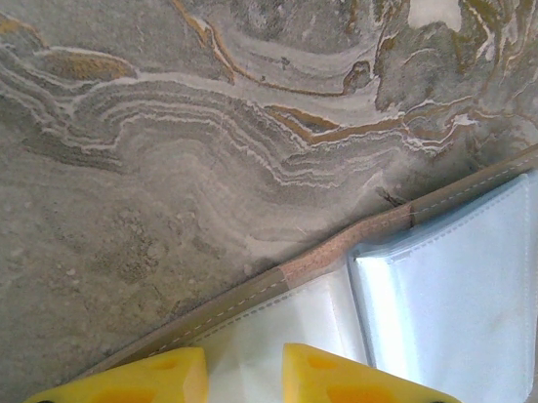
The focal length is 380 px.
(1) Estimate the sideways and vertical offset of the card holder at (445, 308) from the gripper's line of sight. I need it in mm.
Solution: right 59 / up 1
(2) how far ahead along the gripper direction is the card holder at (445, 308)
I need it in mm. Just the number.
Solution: 20
